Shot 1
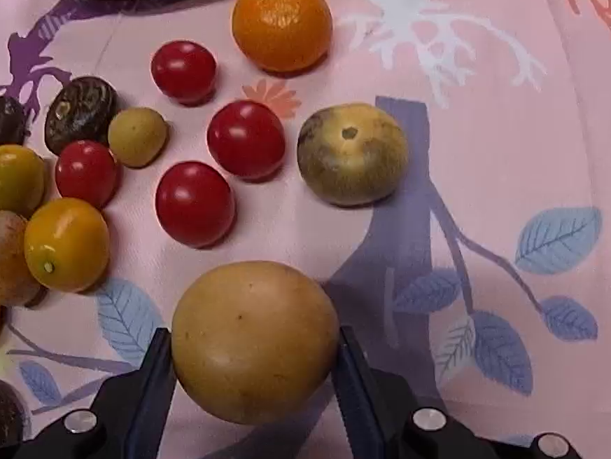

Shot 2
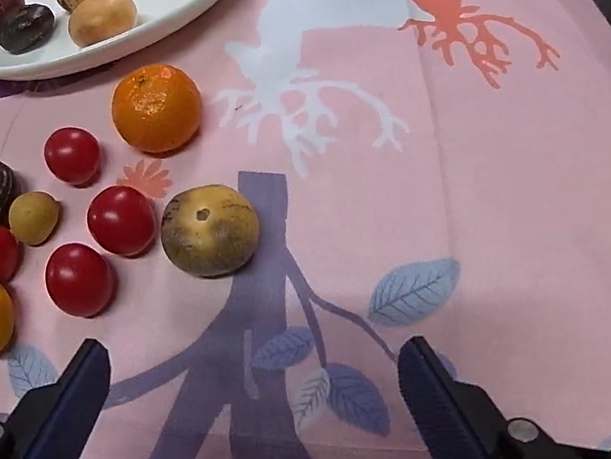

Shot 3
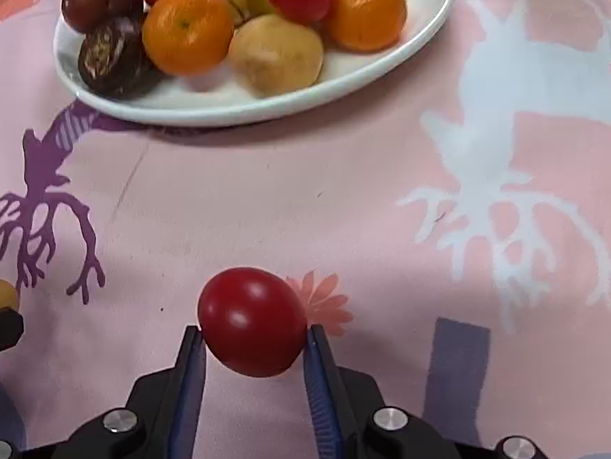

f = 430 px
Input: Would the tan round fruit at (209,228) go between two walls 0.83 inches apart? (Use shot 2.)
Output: No
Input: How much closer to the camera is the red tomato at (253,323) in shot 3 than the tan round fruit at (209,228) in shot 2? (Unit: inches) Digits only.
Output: 2.4
